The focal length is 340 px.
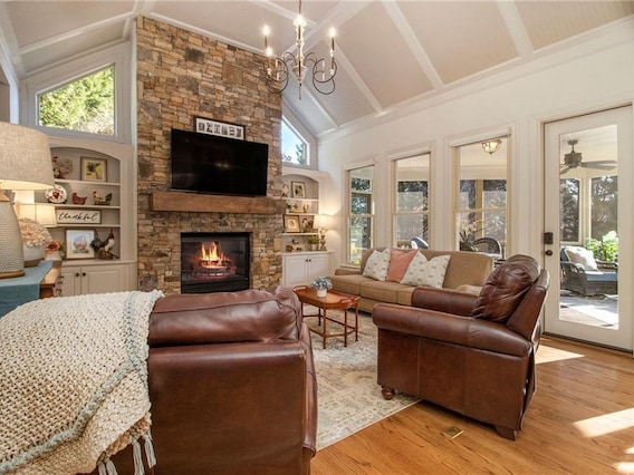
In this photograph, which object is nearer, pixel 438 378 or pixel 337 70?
pixel 438 378

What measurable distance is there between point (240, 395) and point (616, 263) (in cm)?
378

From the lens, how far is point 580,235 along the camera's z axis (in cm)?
344

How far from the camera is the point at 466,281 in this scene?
3881mm

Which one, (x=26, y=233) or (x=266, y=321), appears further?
(x=26, y=233)

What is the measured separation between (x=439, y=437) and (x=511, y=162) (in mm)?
3270

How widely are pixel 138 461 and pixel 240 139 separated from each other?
4.77m

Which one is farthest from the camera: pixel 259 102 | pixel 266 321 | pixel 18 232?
pixel 259 102

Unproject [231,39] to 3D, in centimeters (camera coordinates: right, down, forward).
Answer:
(-125, -290, 499)

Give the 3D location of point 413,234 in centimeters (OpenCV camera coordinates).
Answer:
(149, -4, 524)

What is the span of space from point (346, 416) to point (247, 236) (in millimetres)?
3690

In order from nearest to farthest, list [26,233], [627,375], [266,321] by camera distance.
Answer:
1. [266,321]
2. [26,233]
3. [627,375]

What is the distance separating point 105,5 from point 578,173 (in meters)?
5.34

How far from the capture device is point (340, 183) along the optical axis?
6.35m

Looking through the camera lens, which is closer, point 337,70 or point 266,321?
point 266,321

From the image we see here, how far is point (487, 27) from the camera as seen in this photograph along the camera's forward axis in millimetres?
3681

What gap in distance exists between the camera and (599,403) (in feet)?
7.29

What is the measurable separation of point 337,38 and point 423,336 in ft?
14.0

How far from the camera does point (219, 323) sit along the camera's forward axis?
103 cm

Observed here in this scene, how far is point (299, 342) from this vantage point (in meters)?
1.06

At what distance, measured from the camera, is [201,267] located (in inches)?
198

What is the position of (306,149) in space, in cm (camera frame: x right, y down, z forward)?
(-21, -177, 689)

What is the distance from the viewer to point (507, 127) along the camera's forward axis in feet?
13.0
